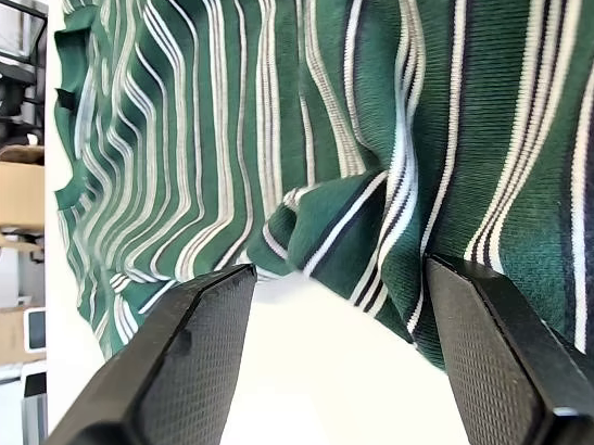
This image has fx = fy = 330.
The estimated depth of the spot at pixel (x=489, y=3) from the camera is 8.3 centimetres.
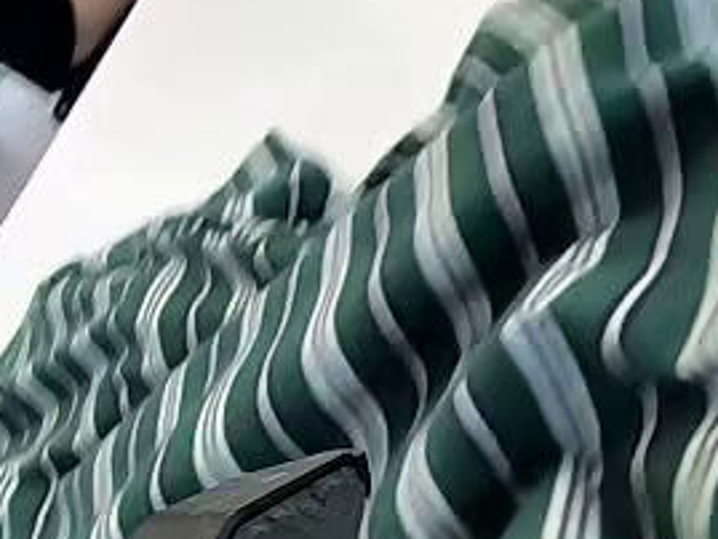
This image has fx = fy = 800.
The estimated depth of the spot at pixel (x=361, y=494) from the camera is 10.0 centimetres.
